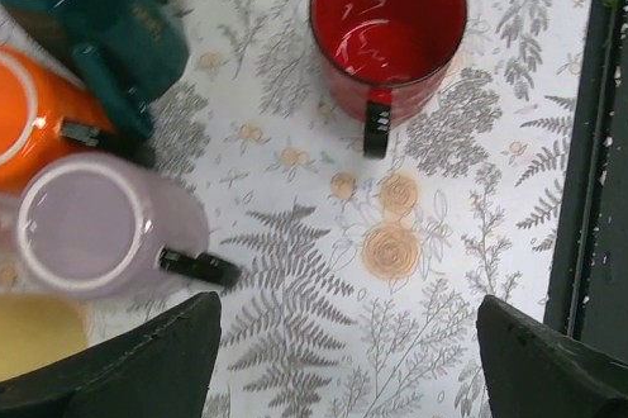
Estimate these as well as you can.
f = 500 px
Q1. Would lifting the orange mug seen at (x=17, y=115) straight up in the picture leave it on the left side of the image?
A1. yes

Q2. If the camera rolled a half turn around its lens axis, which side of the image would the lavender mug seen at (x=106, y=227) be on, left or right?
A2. right

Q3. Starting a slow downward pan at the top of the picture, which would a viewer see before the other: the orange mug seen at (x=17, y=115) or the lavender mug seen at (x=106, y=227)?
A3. the orange mug

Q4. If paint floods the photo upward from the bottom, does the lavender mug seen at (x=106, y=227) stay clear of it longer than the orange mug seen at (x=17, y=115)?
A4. no

